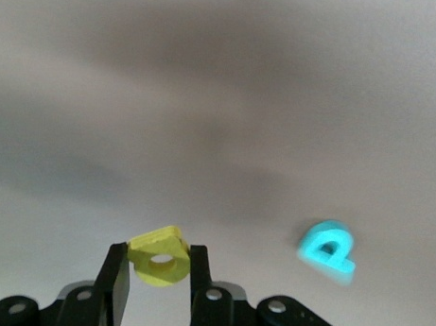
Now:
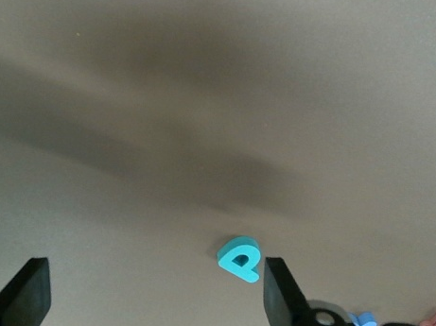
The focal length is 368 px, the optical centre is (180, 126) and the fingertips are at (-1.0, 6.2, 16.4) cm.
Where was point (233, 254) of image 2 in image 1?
[320, 241]
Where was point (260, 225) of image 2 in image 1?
[348, 206]
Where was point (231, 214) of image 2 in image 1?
[309, 195]
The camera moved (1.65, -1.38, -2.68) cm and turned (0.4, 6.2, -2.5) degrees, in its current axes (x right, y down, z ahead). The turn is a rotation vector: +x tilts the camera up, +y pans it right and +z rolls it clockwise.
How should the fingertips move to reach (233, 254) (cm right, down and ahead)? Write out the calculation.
Match in image 1: (320, 241)
Lens distortion: small
Without the rotation = (320, 241) rotated by (-0.4, -6.2, 2.5) degrees = (271, 245)
Disparity in x = 271 - 233 = 38 px
Pixels from centre = 271 - 180 = 91 px
Depth = (focal length * move right - pixels from centre * move ahead) / disparity = (368 * 1.65 - 91 * (-2.68)) / 38 = (607.2 - (-243.88)) / 38 = 851.08 / 38 = 22.4 cm
Right of the camera = (x - centre x) * depth / focal length = (233 - 180) * 22.4 / 368 = 3.2 cm
Down from the camera = (y - centre y) * depth / focal length = (254 - 126) * 22.4 / 368 = 7.8 cm
Offset = (right, down, depth) - fingertips = (3.2, 7.8, 22.4) - (-1.0, 6.2, 16.4) = (4.2, 1.6, 6.0) cm
Is that point where the fingertips would close? no
